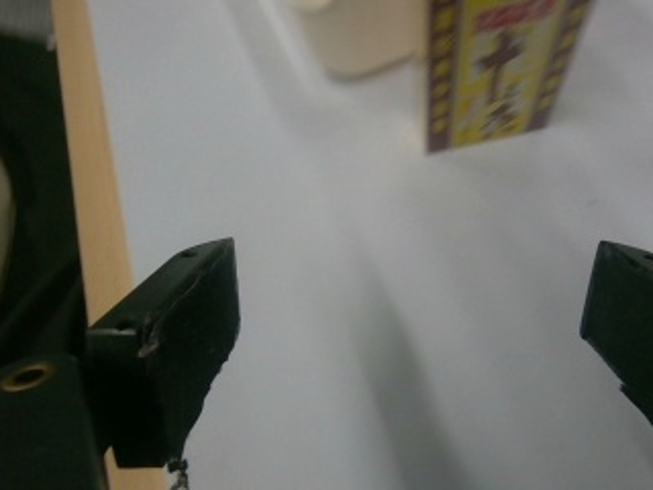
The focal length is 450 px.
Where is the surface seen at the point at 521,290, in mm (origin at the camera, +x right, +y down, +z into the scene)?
(79, 19, 174)

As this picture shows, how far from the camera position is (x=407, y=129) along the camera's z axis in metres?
0.22

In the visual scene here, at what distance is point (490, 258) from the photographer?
0.18 m

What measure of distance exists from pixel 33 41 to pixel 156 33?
0.14 m

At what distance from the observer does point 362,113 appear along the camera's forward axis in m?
0.23

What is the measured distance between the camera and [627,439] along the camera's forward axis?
14.5cm

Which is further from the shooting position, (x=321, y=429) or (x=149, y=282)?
(x=321, y=429)

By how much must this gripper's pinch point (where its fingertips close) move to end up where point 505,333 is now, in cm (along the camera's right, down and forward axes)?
(5.1, 2.8, 5.7)

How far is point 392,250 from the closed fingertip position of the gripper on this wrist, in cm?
8.2

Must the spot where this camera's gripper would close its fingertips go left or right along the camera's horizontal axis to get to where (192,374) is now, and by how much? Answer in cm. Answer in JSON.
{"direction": "left", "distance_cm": 4.2}

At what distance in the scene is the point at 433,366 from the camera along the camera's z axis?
169 mm

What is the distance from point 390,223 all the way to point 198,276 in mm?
126

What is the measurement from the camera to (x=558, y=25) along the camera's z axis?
0.15m

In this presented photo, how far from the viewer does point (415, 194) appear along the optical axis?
0.20 m

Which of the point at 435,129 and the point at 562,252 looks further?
the point at 435,129

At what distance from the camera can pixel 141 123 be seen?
9.89 inches

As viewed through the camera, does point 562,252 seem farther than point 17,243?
No

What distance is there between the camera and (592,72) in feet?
0.69

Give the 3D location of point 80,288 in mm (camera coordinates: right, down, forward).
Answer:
(-145, 26, 277)

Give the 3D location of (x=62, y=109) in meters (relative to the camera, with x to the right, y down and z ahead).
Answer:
(-0.181, -0.094, 0.321)

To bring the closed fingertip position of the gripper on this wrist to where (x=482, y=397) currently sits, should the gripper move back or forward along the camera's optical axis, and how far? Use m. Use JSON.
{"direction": "forward", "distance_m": 0.050}

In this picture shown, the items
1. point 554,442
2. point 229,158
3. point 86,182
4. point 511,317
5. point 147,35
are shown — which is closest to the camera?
point 554,442

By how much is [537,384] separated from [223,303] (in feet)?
0.41

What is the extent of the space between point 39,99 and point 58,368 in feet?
1.07

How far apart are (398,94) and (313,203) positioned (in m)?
0.07

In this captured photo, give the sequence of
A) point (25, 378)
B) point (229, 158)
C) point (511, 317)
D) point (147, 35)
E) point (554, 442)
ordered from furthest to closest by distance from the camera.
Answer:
point (147, 35) > point (229, 158) > point (511, 317) > point (554, 442) > point (25, 378)

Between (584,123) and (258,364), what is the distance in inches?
7.24
